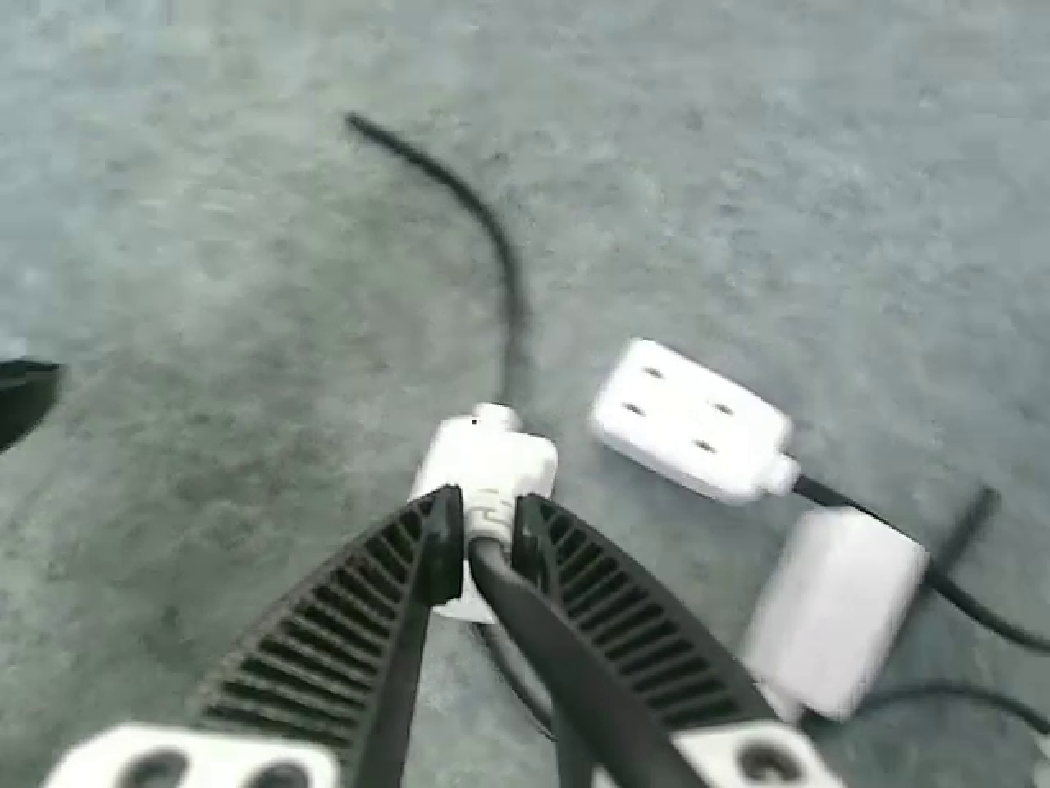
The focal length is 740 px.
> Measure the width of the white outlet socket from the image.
About 3.3 centimetres.
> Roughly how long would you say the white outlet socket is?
About 6.0 centimetres.
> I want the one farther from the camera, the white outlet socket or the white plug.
The white outlet socket.
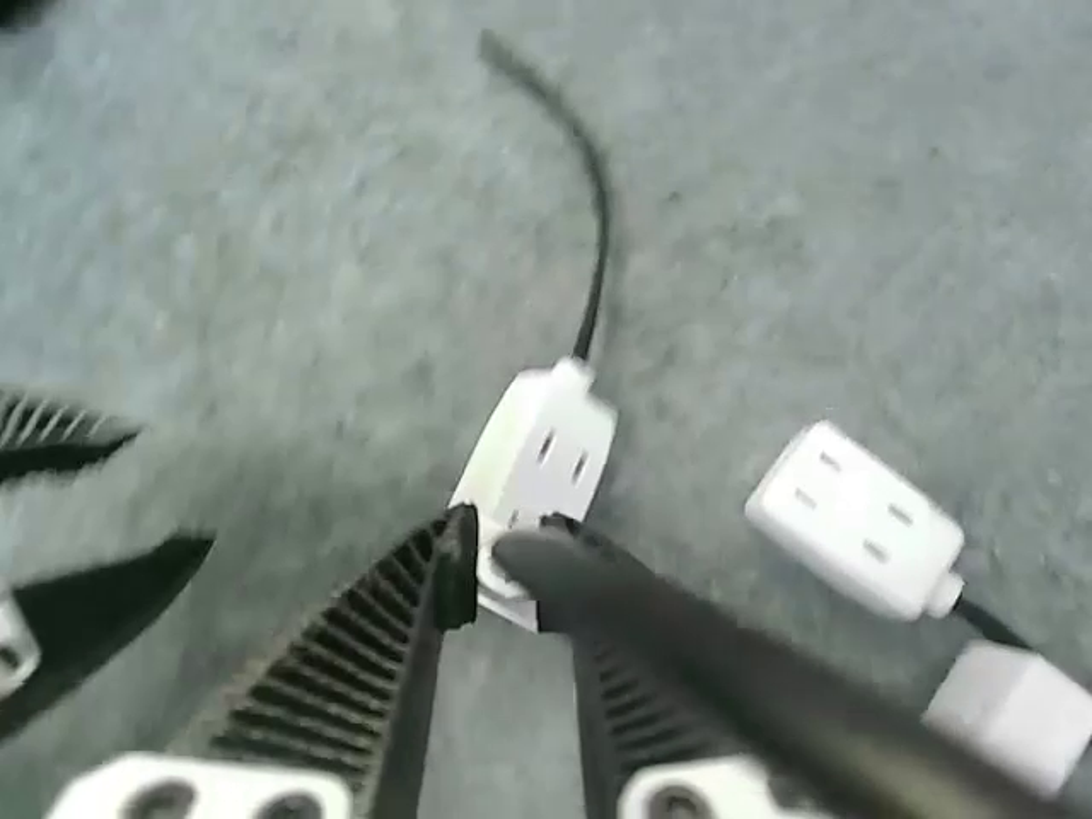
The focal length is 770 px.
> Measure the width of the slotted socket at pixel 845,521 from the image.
About 3.4 centimetres.
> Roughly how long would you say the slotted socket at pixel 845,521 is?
About 5.7 centimetres.
